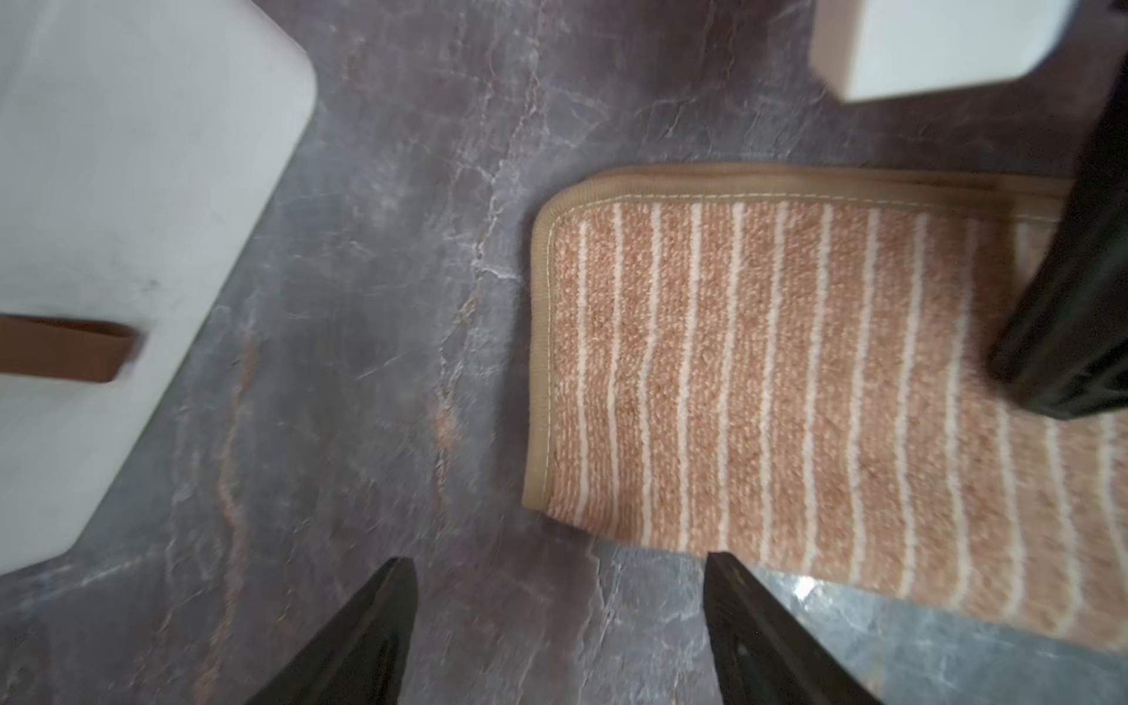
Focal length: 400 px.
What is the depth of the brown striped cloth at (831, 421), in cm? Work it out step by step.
True size ≈ 12.4 cm
Endpoints: (824, 578), (843, 171)
Apparent size = √((843 - 824)² + (578 - 171)²) = 407 px
Depth = focal length · true size / apparent size = 400 · 12.4 / 407 = 12.2 cm
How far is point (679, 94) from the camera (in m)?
0.145
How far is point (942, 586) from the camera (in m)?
0.123
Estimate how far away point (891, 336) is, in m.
0.125
